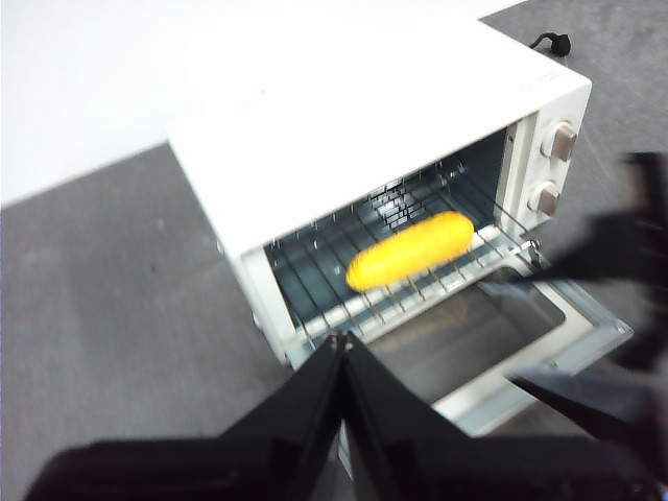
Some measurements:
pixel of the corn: (409, 252)
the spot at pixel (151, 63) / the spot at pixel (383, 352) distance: 55.2 centimetres.
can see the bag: False.
